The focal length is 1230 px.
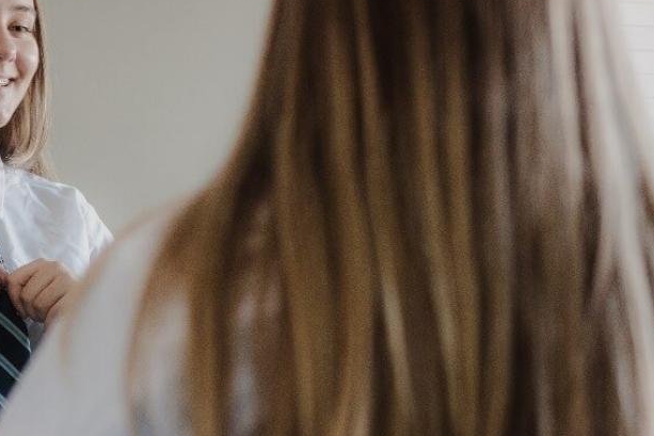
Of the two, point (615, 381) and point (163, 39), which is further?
point (163, 39)

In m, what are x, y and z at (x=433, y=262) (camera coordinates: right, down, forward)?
(0.05, 0.02, 0.62)

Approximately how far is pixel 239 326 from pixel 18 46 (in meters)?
0.70

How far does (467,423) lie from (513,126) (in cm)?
15

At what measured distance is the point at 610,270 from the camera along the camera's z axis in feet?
2.09

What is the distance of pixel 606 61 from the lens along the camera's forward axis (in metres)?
0.67

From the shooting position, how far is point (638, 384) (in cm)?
64

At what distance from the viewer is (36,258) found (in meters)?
1.24

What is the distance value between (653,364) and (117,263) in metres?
0.29

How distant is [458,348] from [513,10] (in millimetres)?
177

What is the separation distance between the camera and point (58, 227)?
4.10 feet

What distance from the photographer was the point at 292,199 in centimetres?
62

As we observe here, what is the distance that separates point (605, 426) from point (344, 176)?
19 cm

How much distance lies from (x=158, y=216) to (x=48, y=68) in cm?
64

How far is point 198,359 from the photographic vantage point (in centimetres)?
61

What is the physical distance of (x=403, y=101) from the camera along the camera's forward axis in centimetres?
63

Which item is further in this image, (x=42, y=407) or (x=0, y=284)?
(x=0, y=284)

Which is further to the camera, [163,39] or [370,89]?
[163,39]

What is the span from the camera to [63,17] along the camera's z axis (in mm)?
1245

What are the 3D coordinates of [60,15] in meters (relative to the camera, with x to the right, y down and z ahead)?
(-0.27, -0.20, 1.24)

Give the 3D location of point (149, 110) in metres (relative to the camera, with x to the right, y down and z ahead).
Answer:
(-0.18, -0.11, 1.28)
